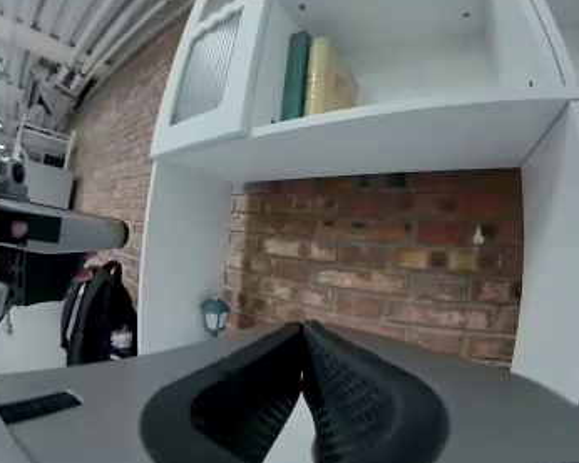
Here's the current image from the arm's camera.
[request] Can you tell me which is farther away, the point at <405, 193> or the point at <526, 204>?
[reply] point at <405, 193>
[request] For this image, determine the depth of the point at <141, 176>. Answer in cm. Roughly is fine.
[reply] 124
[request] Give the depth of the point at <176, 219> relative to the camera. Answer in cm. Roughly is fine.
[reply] 61
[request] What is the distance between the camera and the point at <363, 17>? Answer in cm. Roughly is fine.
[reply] 42
